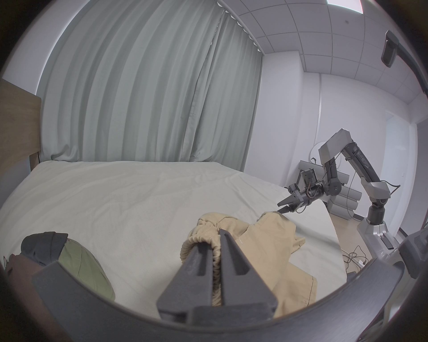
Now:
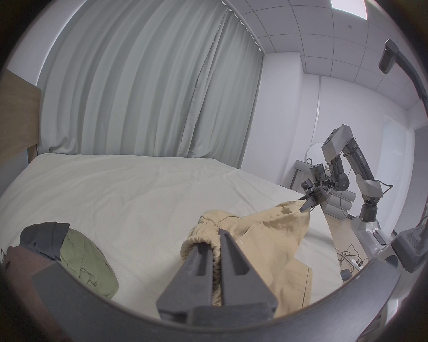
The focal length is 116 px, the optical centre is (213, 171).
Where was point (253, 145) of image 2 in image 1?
[256, 147]
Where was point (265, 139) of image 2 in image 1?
[268, 140]
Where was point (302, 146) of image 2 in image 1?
[306, 146]
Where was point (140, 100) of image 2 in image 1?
[140, 106]
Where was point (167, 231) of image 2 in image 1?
[165, 241]
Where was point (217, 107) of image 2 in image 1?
[217, 110]
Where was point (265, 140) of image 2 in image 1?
[268, 141]
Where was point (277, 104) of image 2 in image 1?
[279, 104]
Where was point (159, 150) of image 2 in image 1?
[160, 155]
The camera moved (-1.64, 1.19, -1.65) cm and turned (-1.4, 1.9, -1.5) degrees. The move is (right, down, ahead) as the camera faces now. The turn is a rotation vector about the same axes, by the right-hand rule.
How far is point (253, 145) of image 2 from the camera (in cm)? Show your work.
Same point in image 1: (256, 147)
Lens distortion: small
Without the rotation = (256, 147) rotated by (1.4, -1.9, 1.5) degrees = (253, 145)
Parallax in x = 253 - 253 = 0 px, too small to triangulate
Depth by eye ~ 213.0 cm
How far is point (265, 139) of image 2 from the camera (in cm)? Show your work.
Same point in image 1: (268, 140)
Lens distortion: small
Without the rotation = (268, 140) rotated by (1.4, -1.9, 1.5) degrees = (265, 139)
Parallax in x = 265 - 265 = 0 px, too small to triangulate
Depth by eye ~ 200.3 cm
